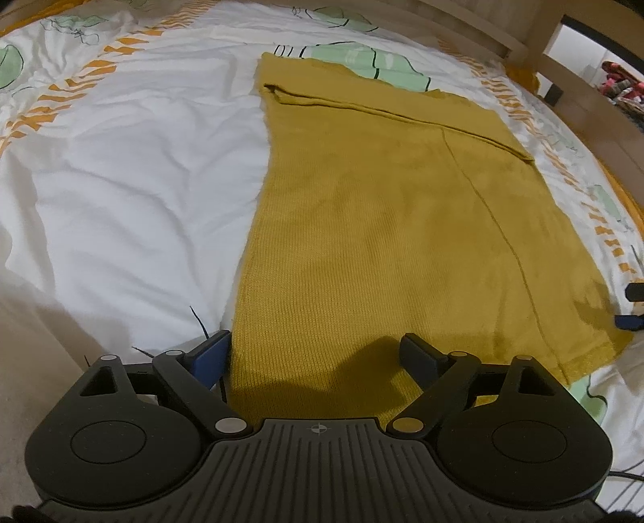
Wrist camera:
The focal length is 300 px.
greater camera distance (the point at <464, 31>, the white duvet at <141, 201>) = point at <464, 31>
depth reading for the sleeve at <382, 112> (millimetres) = 287
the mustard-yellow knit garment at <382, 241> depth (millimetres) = 179
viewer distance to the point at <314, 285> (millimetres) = 151
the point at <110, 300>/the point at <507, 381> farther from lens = point at <110, 300>
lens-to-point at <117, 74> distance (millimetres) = 254
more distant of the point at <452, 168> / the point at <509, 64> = point at <509, 64>
